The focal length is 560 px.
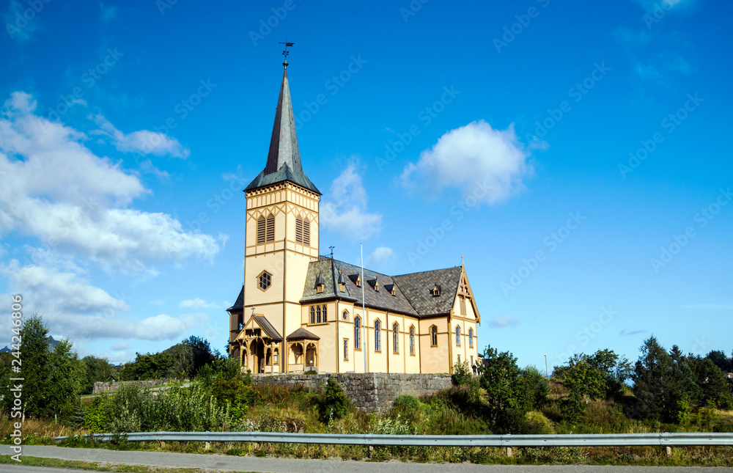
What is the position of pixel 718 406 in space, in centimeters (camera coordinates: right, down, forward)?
(2589, 1250, 4081)

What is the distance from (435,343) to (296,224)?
1717cm

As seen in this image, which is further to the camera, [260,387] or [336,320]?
[336,320]

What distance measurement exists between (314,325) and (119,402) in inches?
870

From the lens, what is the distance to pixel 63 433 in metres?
20.2

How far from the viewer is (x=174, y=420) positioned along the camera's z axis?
1945 centimetres

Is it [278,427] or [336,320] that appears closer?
[278,427]

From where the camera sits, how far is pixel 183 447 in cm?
1683

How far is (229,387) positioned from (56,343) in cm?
833

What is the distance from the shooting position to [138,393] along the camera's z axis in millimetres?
21047

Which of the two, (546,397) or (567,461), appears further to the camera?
(546,397)

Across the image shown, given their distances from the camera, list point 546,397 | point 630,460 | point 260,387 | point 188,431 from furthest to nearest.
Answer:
point 546,397, point 260,387, point 188,431, point 630,460

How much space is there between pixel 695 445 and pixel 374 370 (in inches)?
1251

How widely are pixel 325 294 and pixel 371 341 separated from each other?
598 cm

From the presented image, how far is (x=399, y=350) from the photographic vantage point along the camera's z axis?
48.1 meters

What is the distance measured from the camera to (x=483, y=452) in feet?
48.1

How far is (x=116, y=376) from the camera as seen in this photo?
51469mm

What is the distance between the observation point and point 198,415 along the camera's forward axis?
1941 cm

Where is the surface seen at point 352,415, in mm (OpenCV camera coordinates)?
(-679, 8960, 27812)

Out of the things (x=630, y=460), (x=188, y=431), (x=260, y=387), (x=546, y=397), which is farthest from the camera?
(x=546, y=397)

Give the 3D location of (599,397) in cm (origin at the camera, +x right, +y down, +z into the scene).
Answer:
(1635, 1129, 3888)

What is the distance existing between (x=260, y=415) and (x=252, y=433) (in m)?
9.19

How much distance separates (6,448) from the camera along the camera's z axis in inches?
672
